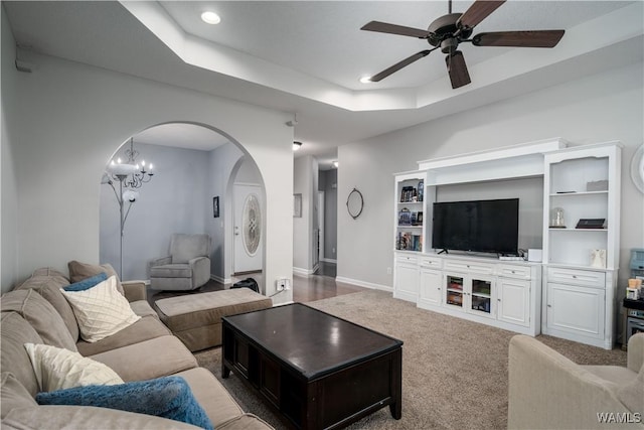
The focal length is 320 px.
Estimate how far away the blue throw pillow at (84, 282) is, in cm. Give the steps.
Opposite edges: (65, 291), (108, 275)
Real size ≈ 34.9 cm
Size in pixels = sqrt((108 - 65)^2 + (291 - 275)^2) = 46 px
Distance = focal length * real size / size in pixels = 320 * 34.9 / 46 = 242.8 cm
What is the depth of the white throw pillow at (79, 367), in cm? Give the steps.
Opposite edges: (24, 344), (123, 382)
Real size ≈ 37.2 cm
Size in pixels = sqrt((123 - 24)^2 + (382 - 344)^2) = 106 px
Distance = focal length * real size / size in pixels = 320 * 37.2 / 106 = 112.3 cm
